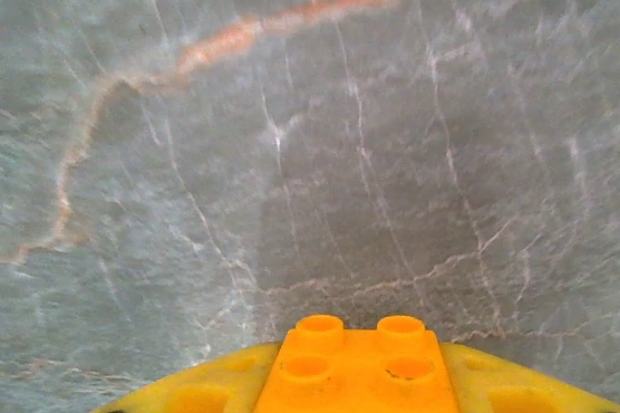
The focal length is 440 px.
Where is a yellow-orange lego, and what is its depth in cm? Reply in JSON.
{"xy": [352, 400], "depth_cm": 6.6}
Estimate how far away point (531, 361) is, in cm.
10.1
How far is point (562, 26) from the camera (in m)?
0.09
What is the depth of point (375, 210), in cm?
10.3
